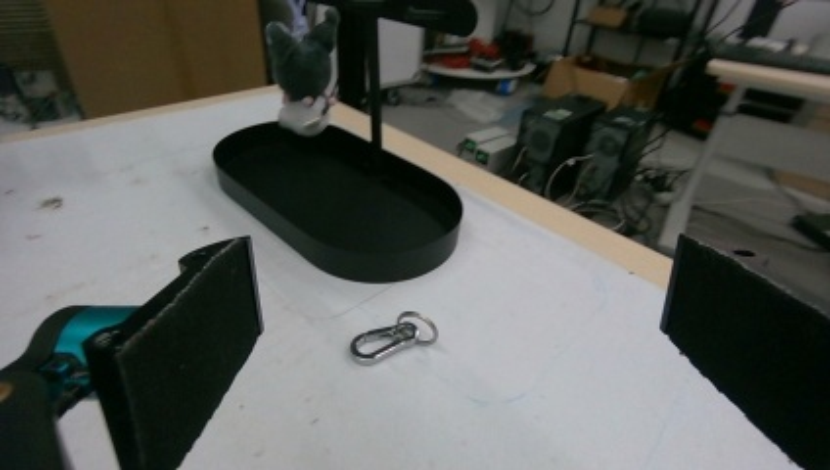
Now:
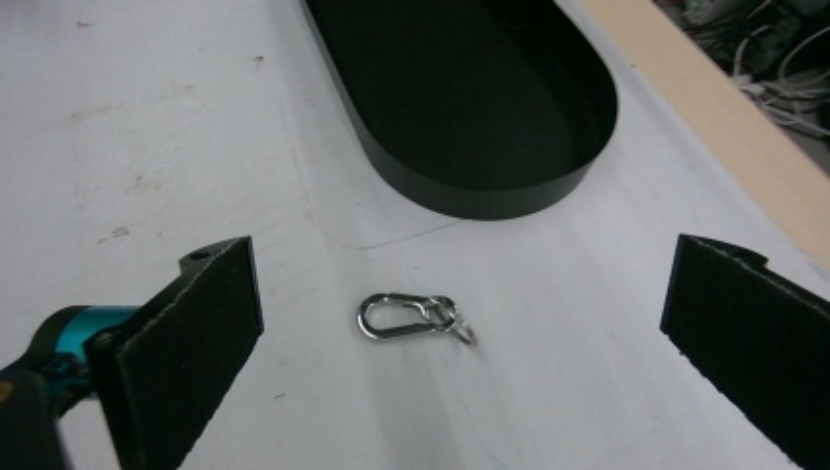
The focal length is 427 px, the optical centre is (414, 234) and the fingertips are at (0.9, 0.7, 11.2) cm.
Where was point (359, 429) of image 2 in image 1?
[382, 419]
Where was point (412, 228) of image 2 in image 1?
[363, 296]
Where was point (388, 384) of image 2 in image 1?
[389, 386]
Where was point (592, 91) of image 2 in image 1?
[440, 198]
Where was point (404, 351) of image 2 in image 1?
[391, 364]
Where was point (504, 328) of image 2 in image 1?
[448, 330]
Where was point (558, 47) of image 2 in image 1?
[411, 181]
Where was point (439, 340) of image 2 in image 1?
[411, 350]
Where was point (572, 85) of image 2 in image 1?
[427, 198]
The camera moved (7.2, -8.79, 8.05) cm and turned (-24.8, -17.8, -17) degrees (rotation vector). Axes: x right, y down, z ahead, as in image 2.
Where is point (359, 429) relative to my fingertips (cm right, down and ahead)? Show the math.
Match in image 1: (382, 419)
Lens distortion: small
With the camera's turn undone = (382, 419) rotated by (24.8, 17.8, 17) degrees = (491, 229)
Disparity in y = 229 − 429 = -200 px
Pixels from centre = 229 − 234 = -5 px
Depth = (focal length × move down − pixels from centre × move ahead) ÷ disparity = (427 × (-8.79) − (-5) × 8.05) ÷ (-200) = (-3753.33 − (-40.25)) ÷ (-200) = -3713.08 ÷ (-200) = 18.6 cm
Right of the camera = (x − centre x) × depth ÷ focal length = (359 − 414) × 18.6 ÷ 427 = -2.4 cm
Down from the camera = (y − centre y) × depth ÷ focal length = (429 − 234) × 18.6 ÷ 427 = 8.5 cm
From the fingertips = (right, down, depth) − fingertips = (-2.4, 8.5, 18.6) − (0.9, 0.7, 11.2) = (-3.3, 7.8, 7.4) cm
If I closed now, would that point be between the fingertips? no
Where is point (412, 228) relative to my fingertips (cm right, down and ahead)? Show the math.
Match in image 1: (363, 296)
Lens distortion: small
With the camera's turn undone = (363, 296) rotated by (24.8, 17.8, 17) degrees = (510, 110)
Disparity in y = 110 − 228 = -118 px
Pixels from centre = 110 − 234 = -124 px
Depth = (focal length × move down − pixels from centre × move ahead) ÷ disparity = (427 × (-8.79) − (-124) × 8.05) ÷ (-118) = (-3753.33 − (-998.2)) ÷ (-118) = -2755.13 ÷ (-118) = 23.3 cm
Right of the camera = (x − centre x) × depth ÷ focal length = (412 − 414) × 23.3 ÷ 427 = -0.1 cm
Down from the camera = (y − centre y) × depth ÷ focal length = (228 − 234) × 23.3 ÷ 427 = -0.3 cm
From the fingertips = (right, down, depth) − fingertips = (-0.1, -0.3, 23.3) − (0.9, 0.7, 11.2) = (-1.0, -1.0, 12.1) cm
If I closed now, would that point be between the fingertips? no
